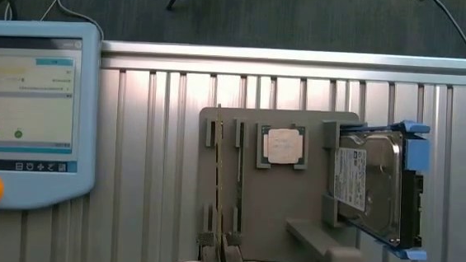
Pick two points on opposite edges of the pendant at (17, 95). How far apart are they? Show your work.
Physical size ~ 22.6 cm
Endpoints: (16, 208), (19, 21)
Size in pixels = sqrt((19 - 16)**2 + (208 - 21)**2) = 187 px
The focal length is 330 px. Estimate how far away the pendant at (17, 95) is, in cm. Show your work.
Distance from the camera = focal length * physical size / size in pixels = 330 * 22.6 / 187 = 39.9 cm
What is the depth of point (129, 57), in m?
0.429
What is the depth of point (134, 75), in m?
0.427
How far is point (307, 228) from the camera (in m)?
0.389
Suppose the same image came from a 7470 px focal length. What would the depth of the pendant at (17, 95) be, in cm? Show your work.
Distance from the camera = focal length * physical size / size in pixels = 7470 * 22.6 / 187 = 902.8 cm
